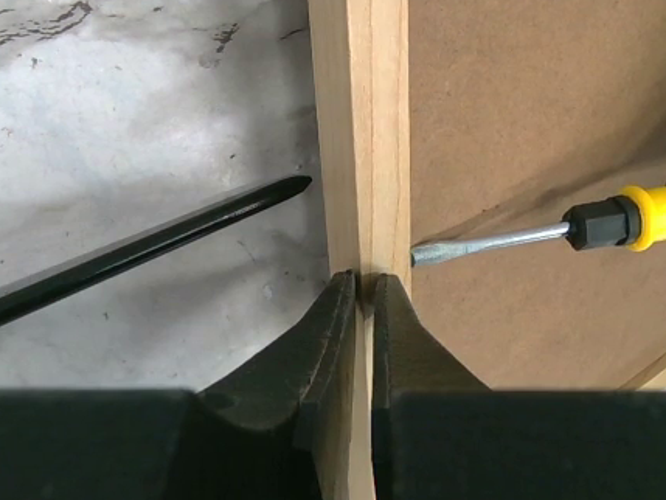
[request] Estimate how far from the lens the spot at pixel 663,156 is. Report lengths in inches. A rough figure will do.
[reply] 9
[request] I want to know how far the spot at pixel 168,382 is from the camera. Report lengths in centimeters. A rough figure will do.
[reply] 16
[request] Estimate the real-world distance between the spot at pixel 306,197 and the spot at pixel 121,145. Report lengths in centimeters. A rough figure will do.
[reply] 5
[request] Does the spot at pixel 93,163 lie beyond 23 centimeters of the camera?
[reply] no
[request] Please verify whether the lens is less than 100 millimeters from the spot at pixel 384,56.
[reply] no
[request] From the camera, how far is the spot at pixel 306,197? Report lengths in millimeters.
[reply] 167
